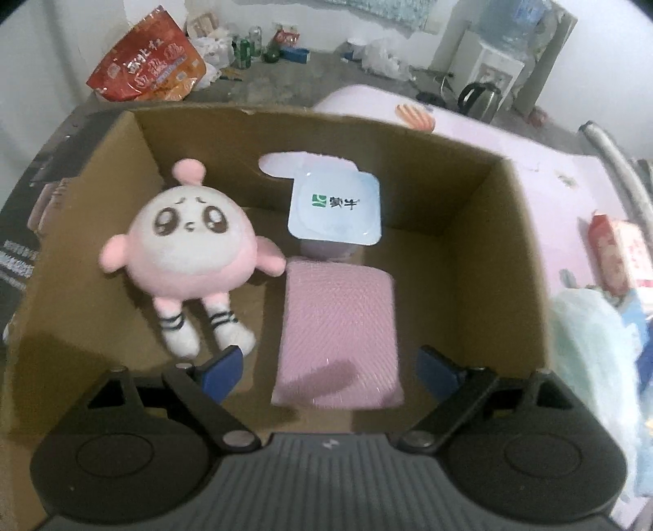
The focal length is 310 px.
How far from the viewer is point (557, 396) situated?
69mm

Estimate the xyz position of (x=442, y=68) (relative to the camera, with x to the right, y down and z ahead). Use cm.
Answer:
(62.6, -116.4, 130.4)

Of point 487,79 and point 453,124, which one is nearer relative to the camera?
point 453,124

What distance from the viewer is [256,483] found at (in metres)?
0.046

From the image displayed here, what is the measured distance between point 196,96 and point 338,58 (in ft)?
2.449

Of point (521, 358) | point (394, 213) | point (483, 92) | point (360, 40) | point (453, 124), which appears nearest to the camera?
point (521, 358)

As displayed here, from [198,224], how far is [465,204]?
0.204 meters

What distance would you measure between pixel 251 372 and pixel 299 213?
0.388 ft

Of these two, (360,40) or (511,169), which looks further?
(360,40)

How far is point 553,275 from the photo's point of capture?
0.991 ft

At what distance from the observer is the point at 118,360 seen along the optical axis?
189 millimetres

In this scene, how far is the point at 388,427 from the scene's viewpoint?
20.4cm

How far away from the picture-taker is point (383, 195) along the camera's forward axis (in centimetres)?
23.7

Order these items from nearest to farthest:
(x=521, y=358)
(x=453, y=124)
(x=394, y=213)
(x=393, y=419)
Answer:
1. (x=521, y=358)
2. (x=393, y=419)
3. (x=394, y=213)
4. (x=453, y=124)

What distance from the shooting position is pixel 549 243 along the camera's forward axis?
32.2 centimetres

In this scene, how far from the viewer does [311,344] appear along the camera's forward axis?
0.664ft

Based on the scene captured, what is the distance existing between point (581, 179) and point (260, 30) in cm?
152.1

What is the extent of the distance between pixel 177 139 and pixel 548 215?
1.487 feet

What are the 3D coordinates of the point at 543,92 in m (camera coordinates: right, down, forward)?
(1.255, -1.095, 1.195)

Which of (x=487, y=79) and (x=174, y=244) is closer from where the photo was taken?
(x=174, y=244)

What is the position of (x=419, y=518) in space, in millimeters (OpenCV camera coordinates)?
(15, 40, 37)

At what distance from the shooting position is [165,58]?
2.685ft

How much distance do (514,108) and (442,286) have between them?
1757mm
